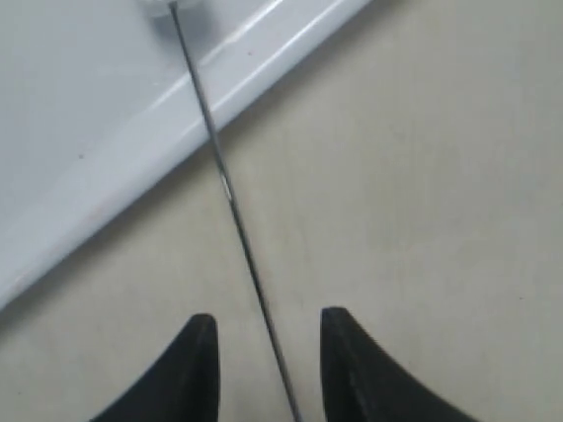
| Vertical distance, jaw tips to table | 48 mm |
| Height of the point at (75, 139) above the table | 0 mm |
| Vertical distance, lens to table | 159 mm |
